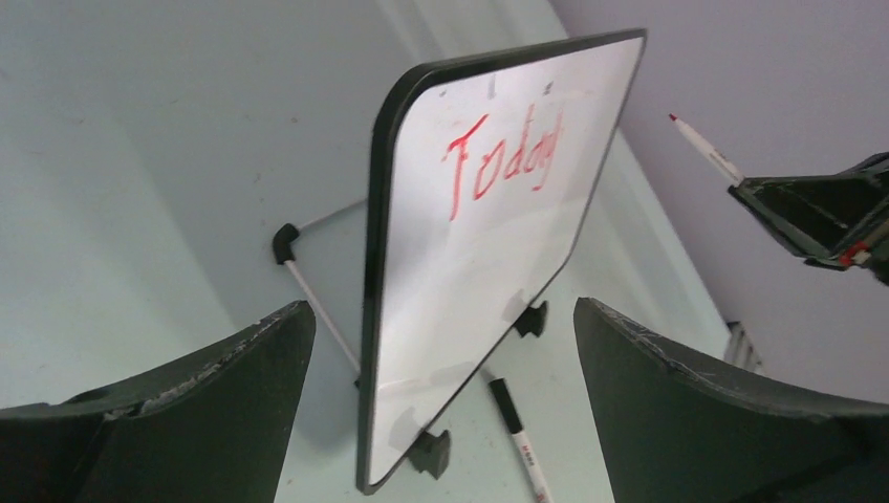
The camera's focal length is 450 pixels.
Query: Look at the board at <495, 126>: is the marker at <708, 151> to its left or its right in the photo?
Result: right
Query: Does the marker at <708, 151> have to move farther from or closer to the camera to get to the board at <495, 126>?
Result: closer
